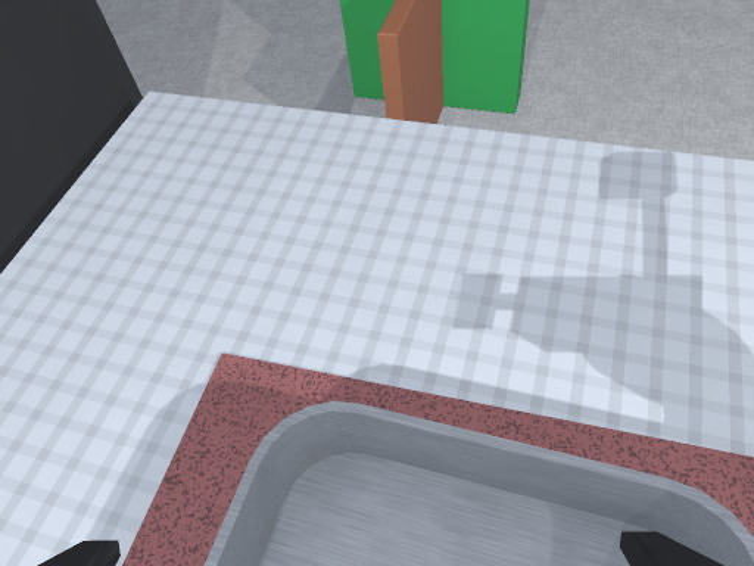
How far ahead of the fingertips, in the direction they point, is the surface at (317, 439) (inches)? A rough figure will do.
10 in in the pointing direction.
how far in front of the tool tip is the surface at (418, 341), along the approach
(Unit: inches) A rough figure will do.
13 in ahead.
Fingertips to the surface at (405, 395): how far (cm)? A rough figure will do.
About 32 cm.
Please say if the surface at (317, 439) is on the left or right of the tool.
My answer: left.
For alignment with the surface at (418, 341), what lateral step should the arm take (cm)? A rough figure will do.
4 cm right, more or less.
